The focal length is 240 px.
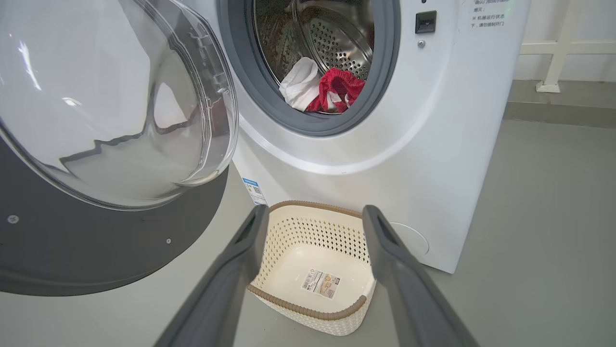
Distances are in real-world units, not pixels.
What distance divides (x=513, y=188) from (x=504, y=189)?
26 millimetres

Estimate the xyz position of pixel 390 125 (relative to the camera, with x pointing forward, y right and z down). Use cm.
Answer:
(36.5, 12.7, -7.2)

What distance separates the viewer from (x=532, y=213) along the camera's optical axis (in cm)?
54.2

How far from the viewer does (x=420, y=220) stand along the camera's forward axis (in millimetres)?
425

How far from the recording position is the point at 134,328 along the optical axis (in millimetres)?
522

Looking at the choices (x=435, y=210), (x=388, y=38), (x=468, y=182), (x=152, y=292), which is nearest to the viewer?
(x=388, y=38)

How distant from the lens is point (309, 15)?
0.644m

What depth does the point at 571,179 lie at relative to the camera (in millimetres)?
589

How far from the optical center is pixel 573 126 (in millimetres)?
733

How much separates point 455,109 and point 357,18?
442 mm

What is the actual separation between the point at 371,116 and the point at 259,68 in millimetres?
278

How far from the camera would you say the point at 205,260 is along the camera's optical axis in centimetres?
63.8

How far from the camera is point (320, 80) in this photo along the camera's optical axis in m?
0.460

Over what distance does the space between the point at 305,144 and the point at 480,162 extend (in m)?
0.302

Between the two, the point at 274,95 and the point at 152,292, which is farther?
the point at 152,292

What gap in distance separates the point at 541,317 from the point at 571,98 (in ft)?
2.579

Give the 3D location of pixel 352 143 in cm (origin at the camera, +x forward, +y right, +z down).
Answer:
(42.8, 8.1, -5.1)

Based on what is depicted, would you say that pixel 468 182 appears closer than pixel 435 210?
Yes

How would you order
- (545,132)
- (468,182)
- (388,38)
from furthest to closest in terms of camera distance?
(545,132), (468,182), (388,38)

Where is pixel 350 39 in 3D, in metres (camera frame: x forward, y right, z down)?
(0.638, 0.114, -0.357)

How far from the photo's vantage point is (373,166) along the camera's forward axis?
1.335 ft

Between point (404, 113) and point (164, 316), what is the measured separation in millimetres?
656

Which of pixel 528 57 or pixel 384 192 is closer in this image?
pixel 384 192
